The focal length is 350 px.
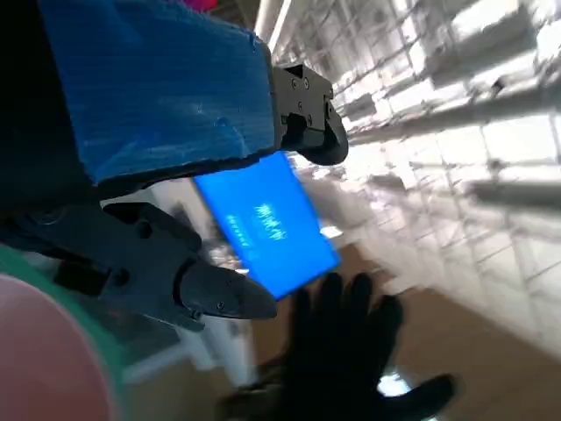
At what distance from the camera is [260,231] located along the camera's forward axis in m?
1.356

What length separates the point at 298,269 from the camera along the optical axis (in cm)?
135.9

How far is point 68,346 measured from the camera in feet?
0.921

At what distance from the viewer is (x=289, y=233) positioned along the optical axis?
4.473 ft

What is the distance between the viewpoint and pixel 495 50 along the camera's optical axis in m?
2.460

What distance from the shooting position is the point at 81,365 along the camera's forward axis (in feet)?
0.936

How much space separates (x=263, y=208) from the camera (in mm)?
1359

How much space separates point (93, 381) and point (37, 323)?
0.068m

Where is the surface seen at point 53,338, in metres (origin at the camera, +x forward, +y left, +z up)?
(0.274, 0.182, -0.101)

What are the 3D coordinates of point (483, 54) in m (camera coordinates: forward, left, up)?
(2.562, -1.537, 1.189)

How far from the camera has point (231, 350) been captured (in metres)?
1.187

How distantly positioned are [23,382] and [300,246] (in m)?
1.131

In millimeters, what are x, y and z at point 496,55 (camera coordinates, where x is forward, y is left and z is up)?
(2467, -1575, 1138)

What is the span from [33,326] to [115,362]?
27.6cm

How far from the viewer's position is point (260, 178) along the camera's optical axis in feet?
4.462

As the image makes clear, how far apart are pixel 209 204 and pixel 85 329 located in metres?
0.908
